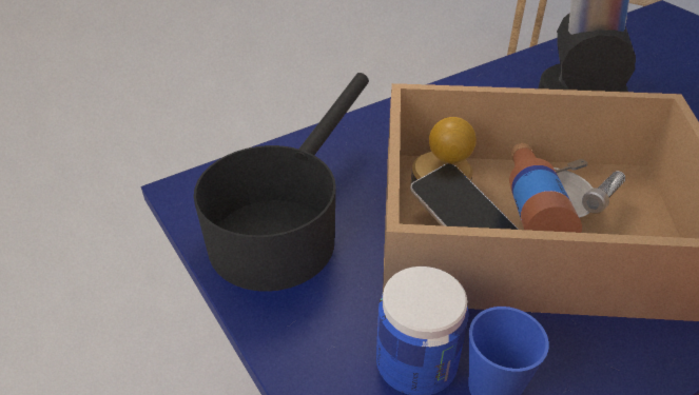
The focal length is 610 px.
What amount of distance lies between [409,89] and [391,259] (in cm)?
29.1

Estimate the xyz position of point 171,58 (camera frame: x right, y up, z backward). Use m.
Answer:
(-0.722, 0.564, -2.494)

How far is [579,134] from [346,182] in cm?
34.5

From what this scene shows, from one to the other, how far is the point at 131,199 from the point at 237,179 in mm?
1150

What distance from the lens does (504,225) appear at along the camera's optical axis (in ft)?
2.580

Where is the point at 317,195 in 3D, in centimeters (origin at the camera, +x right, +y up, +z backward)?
(-4.2, 0.3, -81.8)

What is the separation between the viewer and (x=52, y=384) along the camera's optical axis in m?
1.372

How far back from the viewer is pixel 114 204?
1.827 metres

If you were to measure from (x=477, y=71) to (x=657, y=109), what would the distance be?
357 millimetres

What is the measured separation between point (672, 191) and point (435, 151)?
0.327 m

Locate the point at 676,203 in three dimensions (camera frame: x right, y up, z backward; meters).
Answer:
(0.438, -0.008, -0.820)

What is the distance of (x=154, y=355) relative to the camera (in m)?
1.431

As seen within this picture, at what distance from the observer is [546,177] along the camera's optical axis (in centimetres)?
73.6

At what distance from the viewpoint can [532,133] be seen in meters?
0.894

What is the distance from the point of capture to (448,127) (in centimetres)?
81.2

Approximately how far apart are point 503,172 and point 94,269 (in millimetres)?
1187

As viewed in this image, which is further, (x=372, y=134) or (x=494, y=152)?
(x=372, y=134)

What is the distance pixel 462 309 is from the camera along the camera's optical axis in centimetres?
57.8

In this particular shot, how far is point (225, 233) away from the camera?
0.682 m
